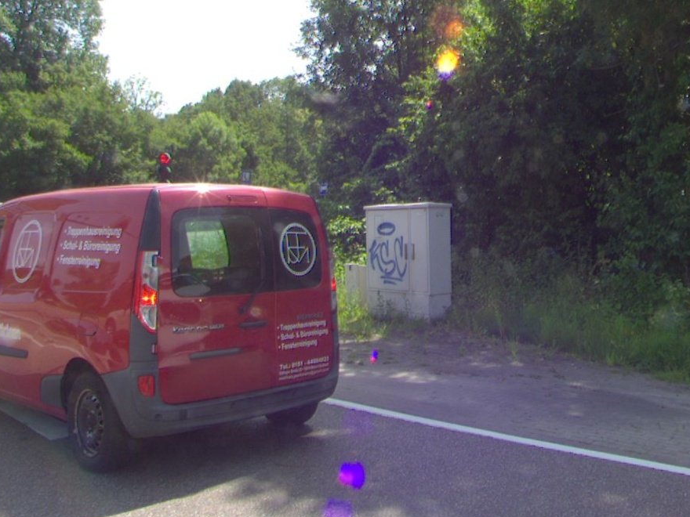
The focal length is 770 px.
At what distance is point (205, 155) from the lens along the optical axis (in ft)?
214

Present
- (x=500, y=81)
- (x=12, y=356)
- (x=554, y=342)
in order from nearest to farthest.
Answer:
1. (x=12, y=356)
2. (x=554, y=342)
3. (x=500, y=81)

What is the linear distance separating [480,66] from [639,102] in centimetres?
263

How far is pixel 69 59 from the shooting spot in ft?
210

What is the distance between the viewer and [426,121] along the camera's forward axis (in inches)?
604

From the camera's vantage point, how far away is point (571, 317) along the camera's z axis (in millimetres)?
9885

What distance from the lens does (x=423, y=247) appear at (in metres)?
10.7

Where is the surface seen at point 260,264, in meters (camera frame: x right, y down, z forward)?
(-0.65, 0.04, 6.07)

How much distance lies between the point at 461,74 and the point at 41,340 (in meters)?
9.47

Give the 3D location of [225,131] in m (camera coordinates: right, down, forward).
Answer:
(-10.24, -10.61, 66.98)

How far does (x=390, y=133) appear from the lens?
16.2m

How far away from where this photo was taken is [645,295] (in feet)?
32.2

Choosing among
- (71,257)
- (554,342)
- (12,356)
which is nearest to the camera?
(71,257)

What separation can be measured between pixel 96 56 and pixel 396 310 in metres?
67.0

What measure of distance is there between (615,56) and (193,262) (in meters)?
10.0

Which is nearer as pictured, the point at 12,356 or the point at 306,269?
the point at 306,269

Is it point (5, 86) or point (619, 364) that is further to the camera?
point (5, 86)

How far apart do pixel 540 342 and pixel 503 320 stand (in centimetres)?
87

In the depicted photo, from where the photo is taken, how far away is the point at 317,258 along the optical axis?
553 cm

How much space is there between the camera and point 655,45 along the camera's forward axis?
38.7ft

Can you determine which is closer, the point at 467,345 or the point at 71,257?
the point at 71,257

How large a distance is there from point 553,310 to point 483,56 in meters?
6.46

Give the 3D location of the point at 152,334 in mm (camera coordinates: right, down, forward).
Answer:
(-1125, 430, 4641)
